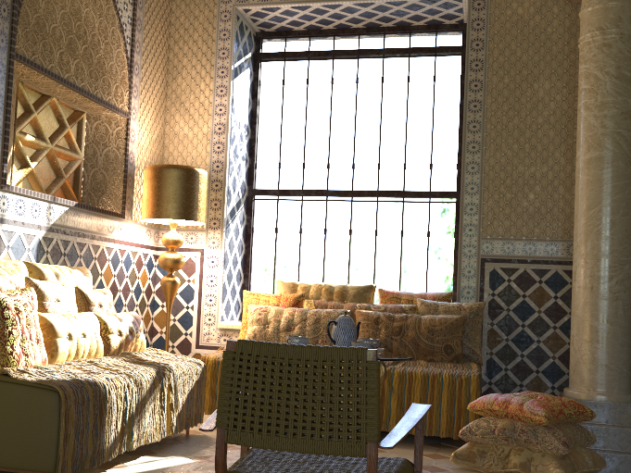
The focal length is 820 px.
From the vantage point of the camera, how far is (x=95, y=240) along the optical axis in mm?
8511

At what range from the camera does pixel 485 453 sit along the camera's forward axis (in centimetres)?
699

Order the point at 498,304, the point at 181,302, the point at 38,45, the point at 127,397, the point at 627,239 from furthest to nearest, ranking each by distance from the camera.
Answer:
the point at 181,302, the point at 498,304, the point at 627,239, the point at 38,45, the point at 127,397

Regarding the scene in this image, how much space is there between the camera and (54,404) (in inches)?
209

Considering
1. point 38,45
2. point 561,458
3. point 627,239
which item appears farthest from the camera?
point 627,239

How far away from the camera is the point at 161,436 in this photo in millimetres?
6834

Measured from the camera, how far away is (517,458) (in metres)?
6.82

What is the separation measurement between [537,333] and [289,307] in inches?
108

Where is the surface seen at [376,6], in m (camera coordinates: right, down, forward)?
(0.73, -2.79, 10.10)

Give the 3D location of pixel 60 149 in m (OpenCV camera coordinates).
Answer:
(-2.60, -0.89, 8.24)

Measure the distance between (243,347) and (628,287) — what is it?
6055 mm

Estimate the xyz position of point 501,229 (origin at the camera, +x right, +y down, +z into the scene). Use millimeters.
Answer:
(2079, -80, 9389)

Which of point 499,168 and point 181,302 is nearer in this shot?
point 499,168

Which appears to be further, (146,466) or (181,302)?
(181,302)

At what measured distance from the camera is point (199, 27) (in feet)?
33.9

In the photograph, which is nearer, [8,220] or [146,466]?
[146,466]

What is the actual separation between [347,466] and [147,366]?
12.2ft

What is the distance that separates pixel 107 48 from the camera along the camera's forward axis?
8.65 meters

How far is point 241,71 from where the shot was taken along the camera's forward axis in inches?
416

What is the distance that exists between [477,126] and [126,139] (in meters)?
3.99

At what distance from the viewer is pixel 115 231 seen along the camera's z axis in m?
8.96

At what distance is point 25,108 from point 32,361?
290 cm

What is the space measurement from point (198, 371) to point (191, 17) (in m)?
4.83
